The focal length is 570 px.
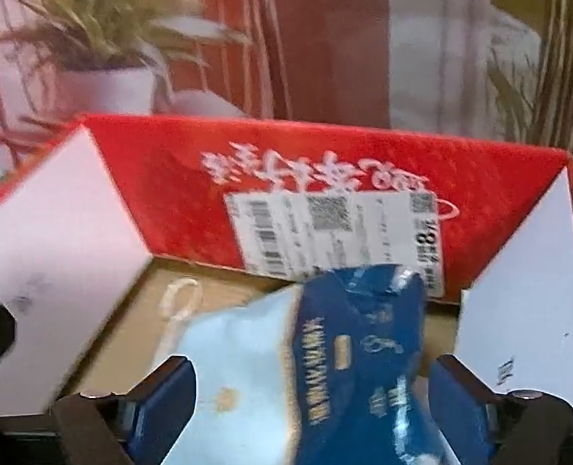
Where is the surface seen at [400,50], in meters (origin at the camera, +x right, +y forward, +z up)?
(0.109, 0.526, 0.177)

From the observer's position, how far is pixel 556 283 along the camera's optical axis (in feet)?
0.762

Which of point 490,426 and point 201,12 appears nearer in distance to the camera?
point 490,426

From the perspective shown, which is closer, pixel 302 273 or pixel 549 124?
pixel 302 273

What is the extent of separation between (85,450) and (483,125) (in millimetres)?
543

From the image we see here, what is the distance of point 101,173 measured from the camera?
38.4 centimetres

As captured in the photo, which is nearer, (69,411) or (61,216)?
(69,411)

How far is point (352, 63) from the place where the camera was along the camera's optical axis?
0.550 meters

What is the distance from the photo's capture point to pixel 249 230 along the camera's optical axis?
377mm

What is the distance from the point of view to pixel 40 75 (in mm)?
669

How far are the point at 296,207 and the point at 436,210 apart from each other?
0.086 meters

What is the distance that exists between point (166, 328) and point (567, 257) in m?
0.262

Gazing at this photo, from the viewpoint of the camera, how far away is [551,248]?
25.4 cm

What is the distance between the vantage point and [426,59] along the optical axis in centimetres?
52.3

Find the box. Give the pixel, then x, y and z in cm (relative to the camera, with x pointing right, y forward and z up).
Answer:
(188,172), at (-6.4, 36.6, 3.9)

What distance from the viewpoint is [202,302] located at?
0.398 meters

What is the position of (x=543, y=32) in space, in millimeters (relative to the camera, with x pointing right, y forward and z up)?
(236, 466, 186)

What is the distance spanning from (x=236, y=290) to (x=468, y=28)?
1.060 feet
